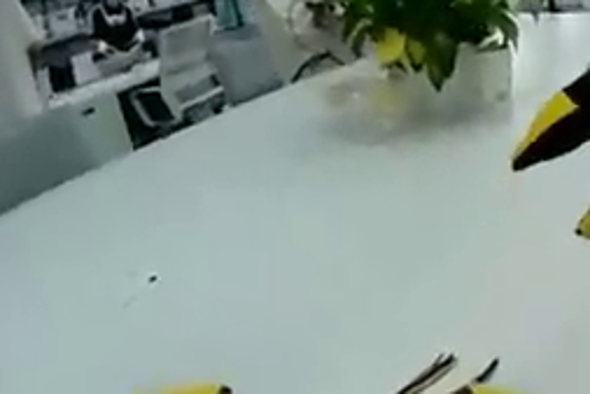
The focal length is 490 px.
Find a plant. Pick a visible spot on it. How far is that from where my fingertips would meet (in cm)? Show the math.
Where the fingertips would meet: pixel (344, 352), depth ~ 12.4 cm
Plant: pixel (411, 1), depth ~ 72.9 cm
Forward = object depth - fingertip depth = 72.9 - 12.4 = 60.5 cm
Right of the fingertips ~ 9.2 cm
Down from the fingertips ~ -30.0 cm
Total distance = sqrt(forward**2 + right**2 + down**2) = sqrt(60.5**2 + 9.2**2 + (-30.0)**2) = 68.2 cm
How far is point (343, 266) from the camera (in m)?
0.473
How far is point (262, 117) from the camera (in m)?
1.111
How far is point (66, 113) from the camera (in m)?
1.027
